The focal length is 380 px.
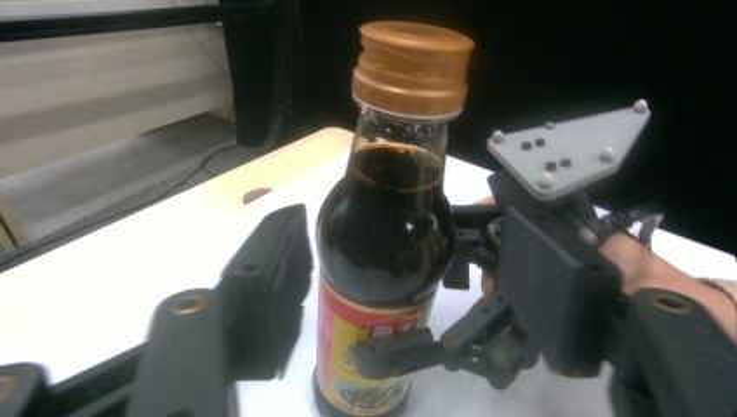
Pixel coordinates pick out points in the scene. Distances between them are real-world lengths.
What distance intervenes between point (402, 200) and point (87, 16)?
1.031 meters

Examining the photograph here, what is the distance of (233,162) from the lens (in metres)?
1.829

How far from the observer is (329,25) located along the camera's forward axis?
108.3cm

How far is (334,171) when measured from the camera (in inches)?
20.71

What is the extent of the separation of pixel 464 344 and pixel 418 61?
4.84 inches

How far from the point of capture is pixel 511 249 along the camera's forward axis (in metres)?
0.096

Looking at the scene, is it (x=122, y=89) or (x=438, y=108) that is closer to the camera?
(x=438, y=108)

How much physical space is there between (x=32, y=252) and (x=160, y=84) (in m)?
0.739

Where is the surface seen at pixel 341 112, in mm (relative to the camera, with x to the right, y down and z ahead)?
(-86, -309, 1204)

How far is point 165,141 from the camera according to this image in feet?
6.275

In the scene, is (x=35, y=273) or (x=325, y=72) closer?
(x=35, y=273)

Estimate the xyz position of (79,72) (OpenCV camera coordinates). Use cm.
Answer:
(-94.2, -44.5, 121.6)

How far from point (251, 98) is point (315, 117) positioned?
14.83 inches

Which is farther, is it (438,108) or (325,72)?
(325,72)

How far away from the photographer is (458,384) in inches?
11.18

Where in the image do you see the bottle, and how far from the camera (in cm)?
(383, 235), 15.2 cm

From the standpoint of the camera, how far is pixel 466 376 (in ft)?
0.951

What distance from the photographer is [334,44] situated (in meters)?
1.101
